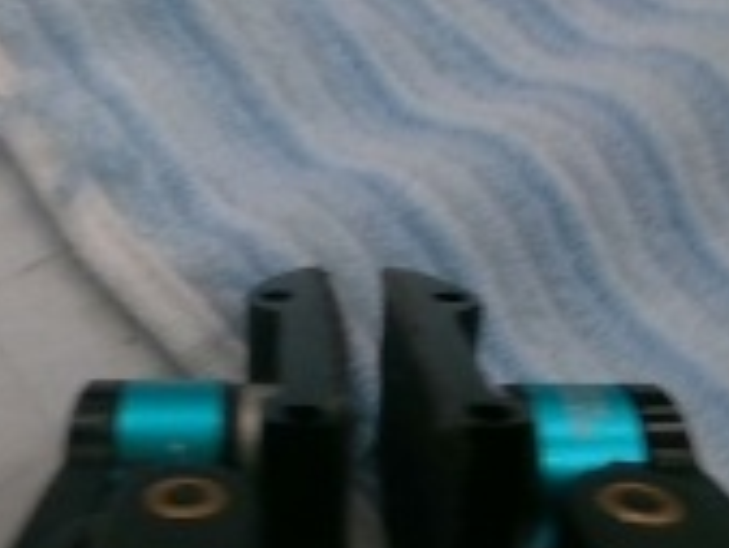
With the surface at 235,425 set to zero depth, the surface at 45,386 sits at 3.0 cm.
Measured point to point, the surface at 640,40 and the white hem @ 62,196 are 10.1 cm apart.
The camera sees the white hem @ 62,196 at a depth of 12.4 cm.
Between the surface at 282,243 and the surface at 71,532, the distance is 6.4 cm.
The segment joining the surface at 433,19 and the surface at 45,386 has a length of 9.0 cm.
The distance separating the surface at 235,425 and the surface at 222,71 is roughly 7.9 cm.
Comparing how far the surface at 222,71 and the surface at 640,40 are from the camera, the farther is the surface at 640,40.
